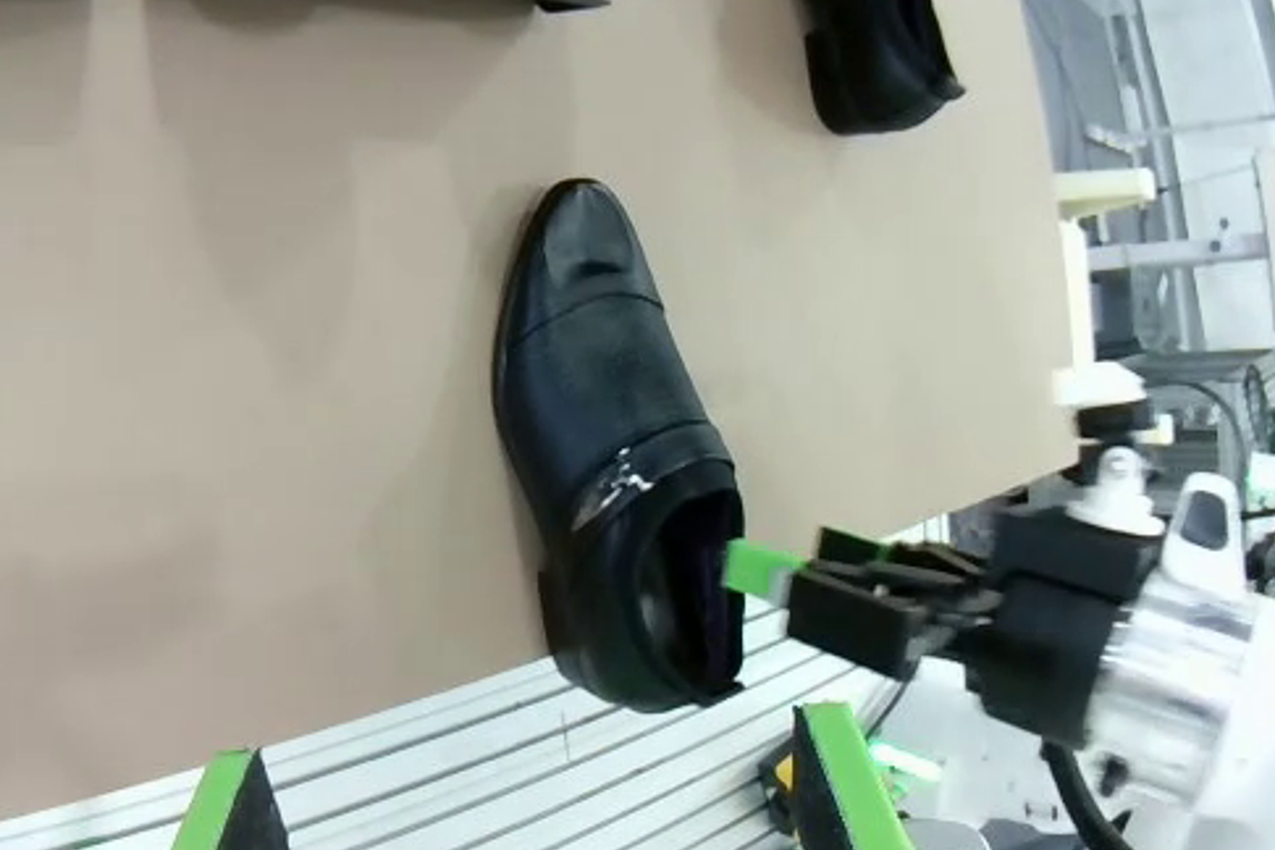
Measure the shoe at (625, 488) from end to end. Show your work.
Real size ≈ 26.7 cm
Edge pixels: (555, 188), (676, 707)
Size in pixels = √((676 - 555)² + (707 - 188)²) = 533 px
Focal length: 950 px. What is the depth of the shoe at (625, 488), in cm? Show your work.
Depth = focal length · real size / size in pixels = 950 · 26.7 / 533 = 47.6 cm
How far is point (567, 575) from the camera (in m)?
0.454
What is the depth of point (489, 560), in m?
0.483
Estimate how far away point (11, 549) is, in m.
0.352
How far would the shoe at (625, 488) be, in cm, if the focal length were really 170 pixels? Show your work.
Depth = focal length · real size / size in pixels = 170 · 26.7 / 533 = 8.5 cm
